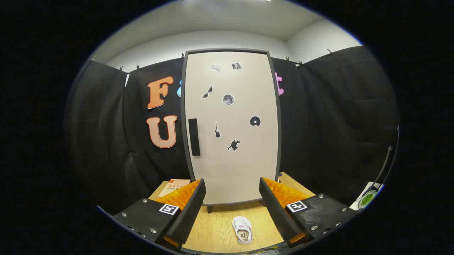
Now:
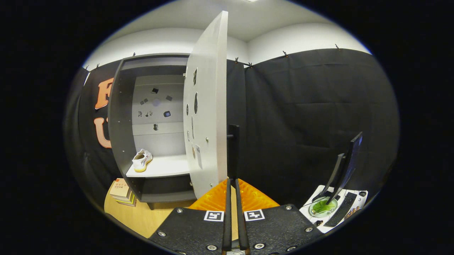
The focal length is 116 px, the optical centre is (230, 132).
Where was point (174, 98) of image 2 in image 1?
hidden
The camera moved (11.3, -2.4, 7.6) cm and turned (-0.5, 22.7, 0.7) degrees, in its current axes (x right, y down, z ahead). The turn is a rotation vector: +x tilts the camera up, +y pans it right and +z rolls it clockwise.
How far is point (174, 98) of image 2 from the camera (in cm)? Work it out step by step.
Same point in image 1: hidden, so can't triangulate
Depth by eye ~ 68.1 cm
